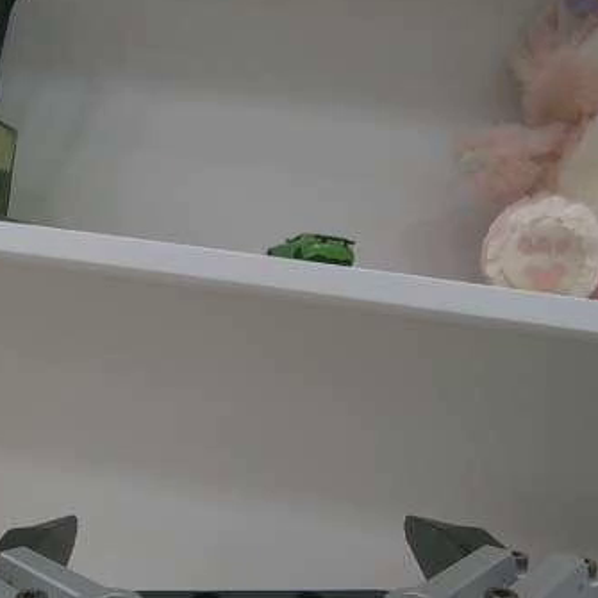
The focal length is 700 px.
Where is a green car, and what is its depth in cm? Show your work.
Location: (323, 252)
Endpoints: (282, 244), (352, 252)
Size in pixels = √((352 − 282)² + (252 − 244)²) = 70 px
Actual size ≈ 4.9 cm
Depth = focal length × actual size / size in pixels = 700 × 4.9 / 70 = 49.0 cm
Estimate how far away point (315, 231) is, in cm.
63.5
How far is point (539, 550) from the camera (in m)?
0.63
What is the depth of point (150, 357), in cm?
66.3
